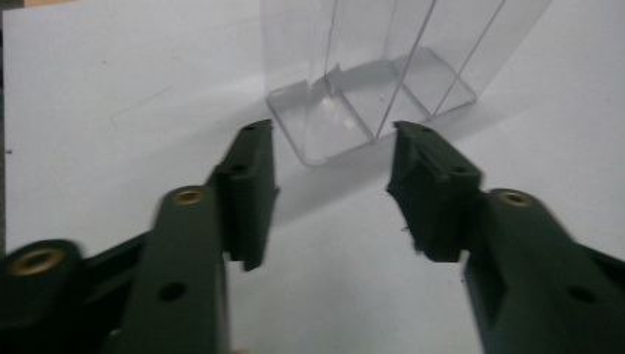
For this image, determine the depth of pixel <214, 62>.
A. 15.7 inches
B. 62.5 inches
C. 7.9 inches
D. 31.3 inches
Answer:
C.
Pixel <358, 294> nearer to the lens than pixel <139, 137>?
A. Yes
B. No
Answer:
A.
What's the length of the vector from pixel <453, 99> to pixel <139, 137>?
A. 7.0 inches
B. 5.0 inches
Answer:
A.
Let me know whether pixel <31, 191> is farther from the camera than 4 inches.
A. Yes
B. No
Answer:
A.
What's the distance to pixel <453, 99> from the camera position?
A. 15.7 inches
B. 7.5 inches
Answer:
B.
Could you tell me how far apart pixel <215, 78> and pixel <214, 62> really are?
A. 1.0 inches
B. 1.7 inches
C. 0.6 inches
Answer:
C.
How far is pixel <469, 149> from where the picture was taken?
A. 7.1 inches
B. 3.9 inches
Answer:
A.
What's the camera depth reading for pixel <215, 78>?
A. 4.5 inches
B. 7.6 inches
C. 2.6 inches
Answer:
B.
